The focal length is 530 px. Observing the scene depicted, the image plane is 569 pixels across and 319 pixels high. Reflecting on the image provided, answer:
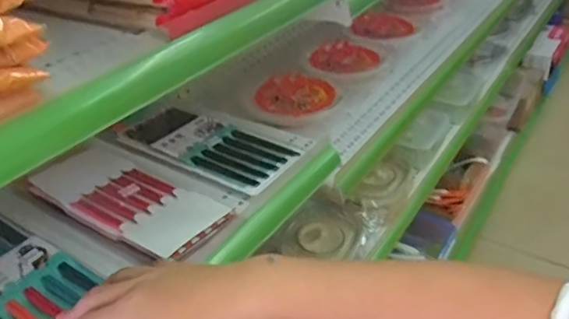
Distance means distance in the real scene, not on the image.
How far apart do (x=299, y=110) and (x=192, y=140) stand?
0.302 meters

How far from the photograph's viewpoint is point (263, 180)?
66.7cm

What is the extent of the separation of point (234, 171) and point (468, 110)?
46.63 inches

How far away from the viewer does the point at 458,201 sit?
5.816ft

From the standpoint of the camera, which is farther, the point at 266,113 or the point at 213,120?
the point at 266,113

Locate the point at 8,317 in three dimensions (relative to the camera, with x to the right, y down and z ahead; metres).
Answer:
(-0.253, 0.145, 0.488)

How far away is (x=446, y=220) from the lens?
1.724 metres

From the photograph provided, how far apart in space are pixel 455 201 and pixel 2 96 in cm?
164.9

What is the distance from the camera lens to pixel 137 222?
588 millimetres

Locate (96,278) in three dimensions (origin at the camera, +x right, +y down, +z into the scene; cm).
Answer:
(-18.8, 11.9, 53.2)

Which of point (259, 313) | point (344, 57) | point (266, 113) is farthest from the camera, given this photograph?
point (344, 57)

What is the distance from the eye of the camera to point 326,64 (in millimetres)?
1221

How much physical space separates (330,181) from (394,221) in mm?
396

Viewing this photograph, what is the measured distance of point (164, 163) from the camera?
710mm

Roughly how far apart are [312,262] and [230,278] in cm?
6.4

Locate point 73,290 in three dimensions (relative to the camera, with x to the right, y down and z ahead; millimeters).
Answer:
(-204, 127, 515)

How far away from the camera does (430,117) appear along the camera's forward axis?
1509 millimetres

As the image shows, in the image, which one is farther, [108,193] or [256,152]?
[256,152]

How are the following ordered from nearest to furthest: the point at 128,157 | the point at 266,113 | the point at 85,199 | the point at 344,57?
the point at 85,199, the point at 128,157, the point at 266,113, the point at 344,57

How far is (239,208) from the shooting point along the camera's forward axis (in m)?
0.629

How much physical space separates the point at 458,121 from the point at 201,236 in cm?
123.8

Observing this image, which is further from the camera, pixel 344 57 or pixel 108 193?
pixel 344 57

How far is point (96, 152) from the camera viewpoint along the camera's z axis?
721 millimetres
